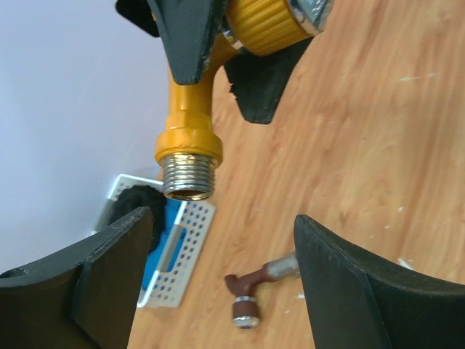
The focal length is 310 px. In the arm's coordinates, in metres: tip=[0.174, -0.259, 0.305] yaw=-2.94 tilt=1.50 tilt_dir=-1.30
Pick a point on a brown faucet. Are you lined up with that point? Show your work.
Brown faucet: at (277, 269)
Where the gripper would land if it went straight down: (414, 313)
Error right in the picture: about -0.139 m
Error up in the picture: about 0.067 m
Picture right, in the arm's axes = (cos(yaw), sin(yaw)) = (cos(-2.94), sin(-2.94)) = (-0.980, -0.200)
Picture up, in the arm's axes = (-sin(yaw), cos(yaw)) = (0.200, -0.980)
Move = error right * picture right + error up * picture up = -0.139 * (-0.980, -0.200) + 0.067 * (0.200, -0.980) = (0.150, -0.038) m
Target = tip + move = (0.174, -0.259) + (0.150, -0.038) = (0.324, -0.297) m
Length of the move = sqrt(0.150^2 + (-0.038)^2) = 0.155 m
Lined up (within 0.02 m)? 0.155 >= 0.02, so no
